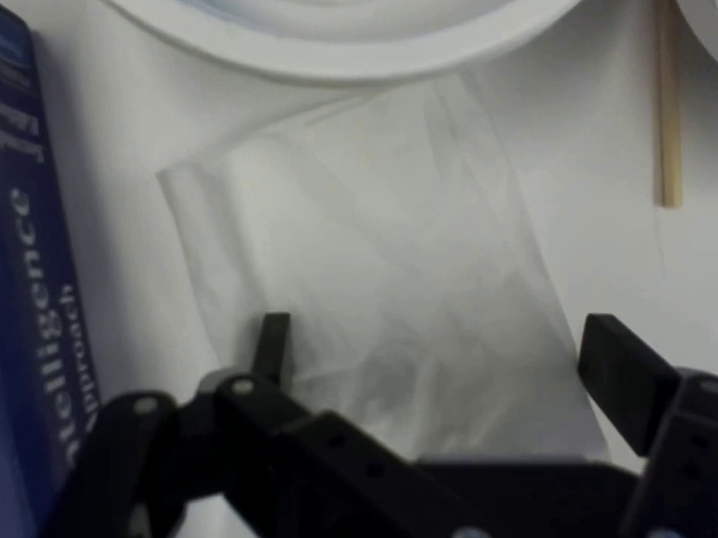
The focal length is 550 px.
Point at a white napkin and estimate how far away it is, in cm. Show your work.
Position in the image: (351, 217)
Endpoints: (218, 362), (540, 255)
Apparent size = √((540 - 218)² + (362 - 255)²) = 339 px
Actual size ≈ 10.7 cm
Depth = focal length · actual size / apparent size = 550 · 10.7 / 339 = 17.4 cm
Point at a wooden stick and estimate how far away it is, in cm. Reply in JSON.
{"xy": [669, 115], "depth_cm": 17.8}
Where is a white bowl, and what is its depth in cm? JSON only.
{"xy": [425, 46], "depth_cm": 11.2}
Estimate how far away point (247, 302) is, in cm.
17.0
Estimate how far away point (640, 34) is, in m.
0.178
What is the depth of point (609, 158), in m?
0.178
